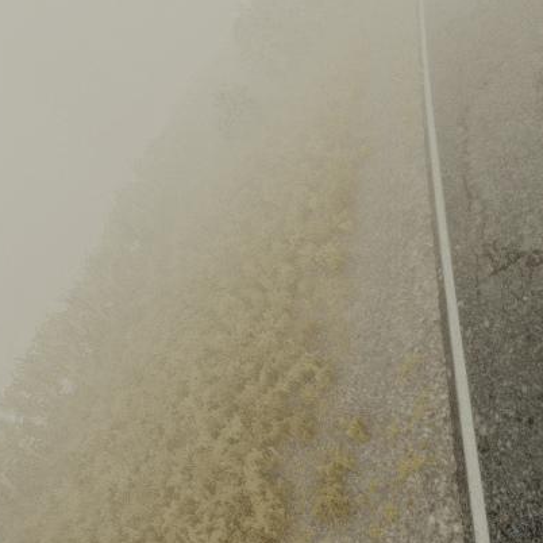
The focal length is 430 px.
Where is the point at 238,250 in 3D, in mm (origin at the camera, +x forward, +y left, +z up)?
(13177, 987, 636)

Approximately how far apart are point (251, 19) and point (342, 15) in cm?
469

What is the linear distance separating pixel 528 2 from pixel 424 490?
12.6 metres

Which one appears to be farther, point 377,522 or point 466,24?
point 466,24

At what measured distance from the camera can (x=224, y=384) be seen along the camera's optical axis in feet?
31.5

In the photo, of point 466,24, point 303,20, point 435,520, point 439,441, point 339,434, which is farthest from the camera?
point 303,20

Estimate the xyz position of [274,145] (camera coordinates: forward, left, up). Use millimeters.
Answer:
(17756, -163, 5168)

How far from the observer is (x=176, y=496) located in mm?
9215

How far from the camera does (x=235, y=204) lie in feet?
52.9

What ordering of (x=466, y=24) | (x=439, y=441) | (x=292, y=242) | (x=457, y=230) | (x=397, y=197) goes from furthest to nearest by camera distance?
(x=466, y=24)
(x=292, y=242)
(x=397, y=197)
(x=457, y=230)
(x=439, y=441)

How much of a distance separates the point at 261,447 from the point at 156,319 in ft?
26.5

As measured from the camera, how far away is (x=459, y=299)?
7182mm

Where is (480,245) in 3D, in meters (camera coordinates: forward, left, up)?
(7.57, -3.71, 0.47)

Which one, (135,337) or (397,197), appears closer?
(397,197)

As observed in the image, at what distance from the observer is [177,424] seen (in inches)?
408

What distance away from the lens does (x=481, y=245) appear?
7548 mm

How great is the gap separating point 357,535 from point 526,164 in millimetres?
7035

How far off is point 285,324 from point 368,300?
2.19 m

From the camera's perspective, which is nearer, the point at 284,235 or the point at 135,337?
the point at 284,235

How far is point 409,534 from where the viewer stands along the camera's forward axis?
5.62 m

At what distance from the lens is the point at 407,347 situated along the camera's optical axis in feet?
24.5
